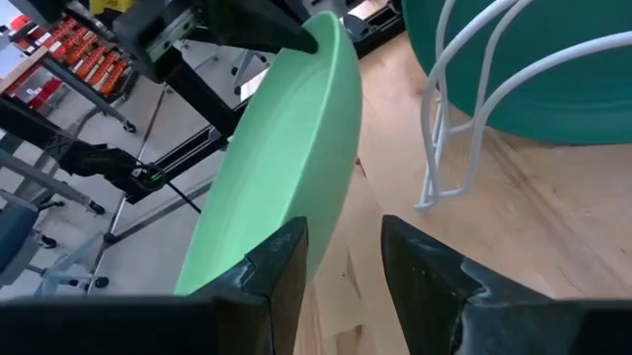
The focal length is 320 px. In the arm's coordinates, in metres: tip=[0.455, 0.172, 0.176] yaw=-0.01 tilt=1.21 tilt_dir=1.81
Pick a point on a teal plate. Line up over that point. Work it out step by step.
Teal plate: at (569, 107)
Where the gripper would land: below the image
Offset right in the image ≈ 0.135 m
Offset up in the image ≈ 0.158 m
Image right, in the arm's axes = (cos(yaw), sin(yaw)) = (cos(-0.01), sin(-0.01)) = (1.000, -0.010)
Image up, in the arm's axes = (-sin(yaw), cos(yaw)) = (0.010, 1.000)
Move = offset right × image right + offset up × image up = 0.135 × (1.000, -0.010) + 0.158 × (0.010, 1.000) = (0.137, 0.157) m
New position = tip + move = (0.455, 0.172) + (0.137, 0.157) = (0.592, 0.329) m
Length of the move = √(0.137² + 0.157²) = 0.208 m
Lined up already (within 0.02 m)? 0.208 ≥ 0.02, so no
